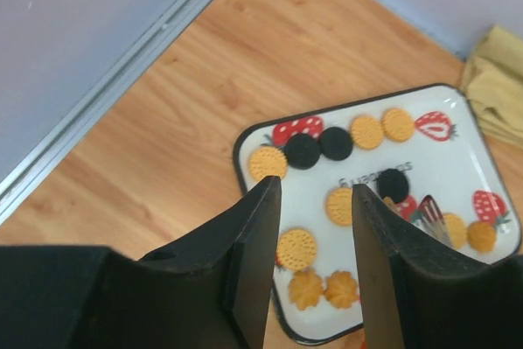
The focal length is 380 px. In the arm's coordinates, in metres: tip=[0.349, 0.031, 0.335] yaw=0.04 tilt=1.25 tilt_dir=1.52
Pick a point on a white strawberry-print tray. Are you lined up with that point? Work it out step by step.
White strawberry-print tray: at (442, 158)
Going straight down, the gripper lands at: (245, 253)
Error right in the image ≈ 0.264 m
Error up in the image ≈ 0.139 m
Image right, in the arm's axes = (cos(yaw), sin(yaw)) = (cos(0.04), sin(0.04)) = (0.999, 0.040)
Image up, in the arm's axes = (-sin(yaw), cos(yaw)) = (-0.040, 0.999)
Move = error right · image right + error up · image up = 0.264 · (0.999, 0.040) + 0.139 · (-0.040, 0.999) = (0.258, 0.149) m
Goal = tip + move = (0.349, 0.031) + (0.258, 0.149) = (0.607, 0.180) m
Length of the move = √(0.258² + 0.149²) = 0.298 m
Lined up (within 0.02 m)? 0.298 ≥ 0.02, so no
